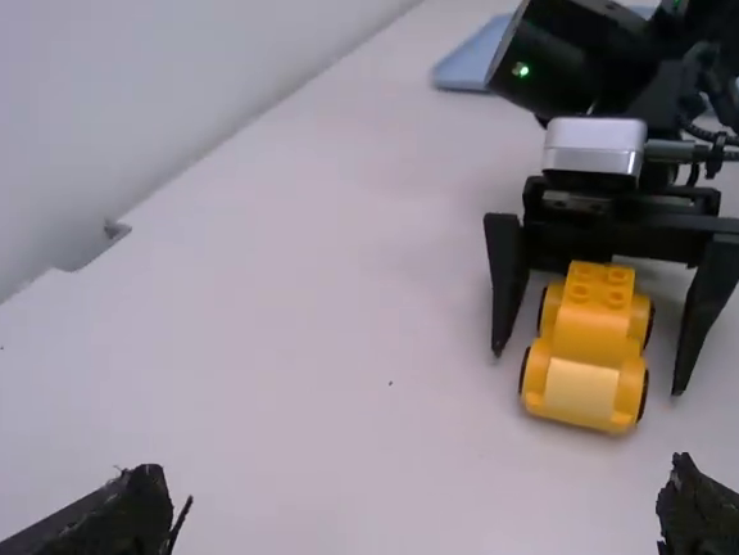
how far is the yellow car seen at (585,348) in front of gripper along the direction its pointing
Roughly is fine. The yellow car seen at (585,348) is 14 cm ahead.
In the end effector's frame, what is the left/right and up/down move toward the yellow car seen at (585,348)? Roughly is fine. To center the yellow car seen at (585,348) on the tool axis, the gripper moves 8 cm to the right and 5 cm down.
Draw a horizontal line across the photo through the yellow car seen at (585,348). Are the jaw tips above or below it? In the photo, the jaw tips are below the yellow car seen at (585,348).
